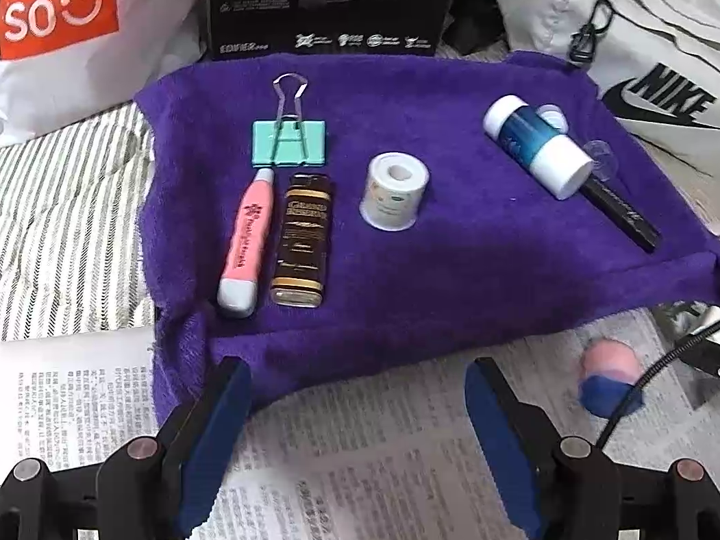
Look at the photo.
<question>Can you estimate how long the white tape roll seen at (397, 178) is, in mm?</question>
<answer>42</answer>
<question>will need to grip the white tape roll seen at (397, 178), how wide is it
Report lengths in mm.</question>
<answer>28</answer>
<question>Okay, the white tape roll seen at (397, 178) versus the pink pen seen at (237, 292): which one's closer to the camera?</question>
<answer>pink pen</answer>
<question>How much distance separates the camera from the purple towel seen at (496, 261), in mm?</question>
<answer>220</answer>
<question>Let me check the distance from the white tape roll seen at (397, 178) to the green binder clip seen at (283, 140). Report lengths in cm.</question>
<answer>7.3</answer>
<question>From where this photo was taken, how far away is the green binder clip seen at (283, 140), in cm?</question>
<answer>23.7</answer>
